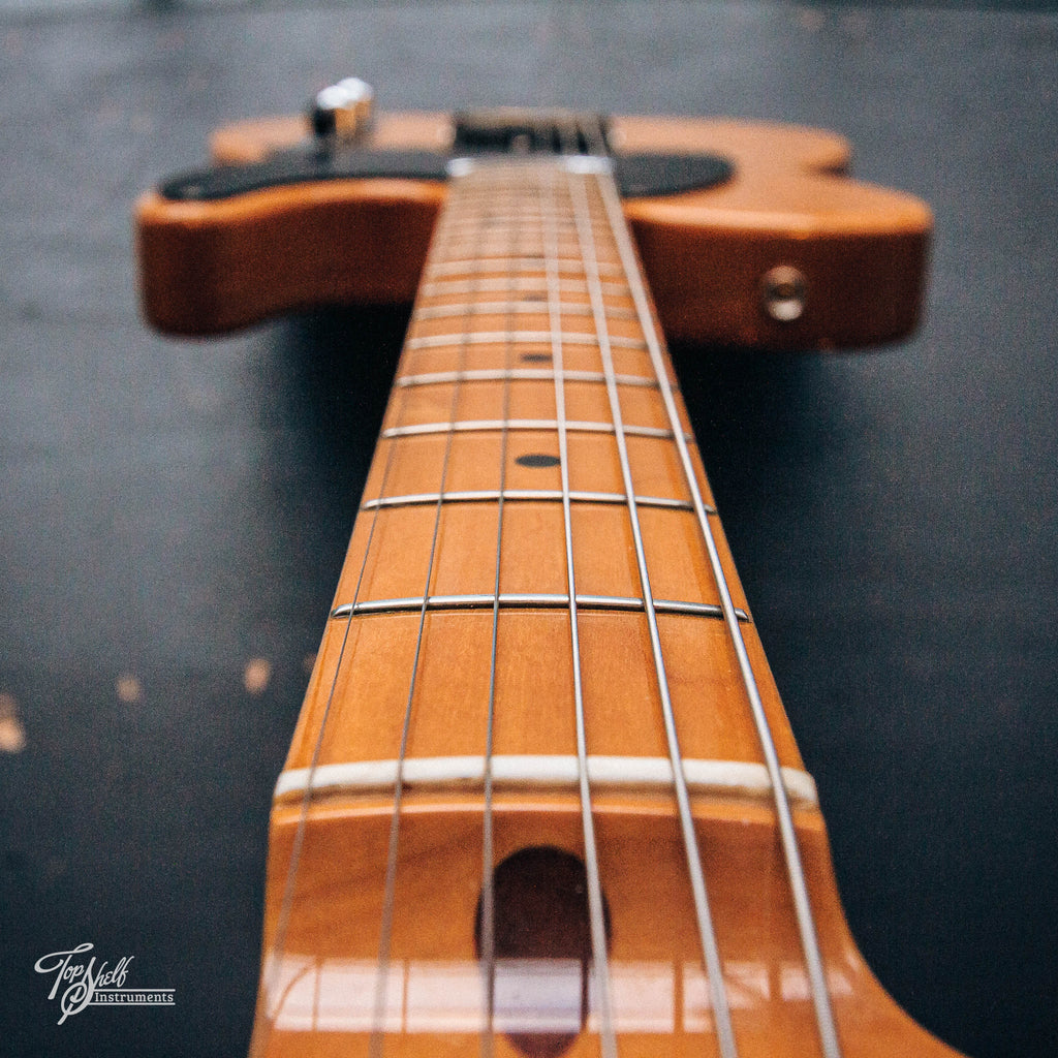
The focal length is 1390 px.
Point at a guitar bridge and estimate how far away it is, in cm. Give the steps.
Pixel: (530, 131)
Edge pixels: (455, 130), (609, 132)
Size in the image = sqrt((609 - 455)**2 + (132 - 130)**2) = 154 px
Real size ~ 7.0 cm
Depth = focal length * real size / size in the image = 1390 * 7.0 / 154 = 63.2 cm
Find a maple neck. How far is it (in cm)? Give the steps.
Pixel: (537, 512)
Edge pixels: (525, 165), (546, 753)
Size in the image = sqrt((546 - 525)**2 + (753 - 165)**2) = 588 px
Real size ~ 11.3 cm
Depth = focal length * real size / size in the image = 1390 * 11.3 / 588 = 26.7 cm
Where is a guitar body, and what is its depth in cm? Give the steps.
Pixel: (667, 230)
Edge pixels: (138, 230), (927, 241)
Size in the image = sqrt((927 - 138)**2 + (241 - 230)**2) = 789 px
Real size ~ 27.7 cm
Depth = focal length * real size / size in the image = 1390 * 27.7 / 789 = 48.8 cm
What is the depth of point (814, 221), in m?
0.460
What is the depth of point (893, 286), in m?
0.468
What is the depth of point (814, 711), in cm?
38.1
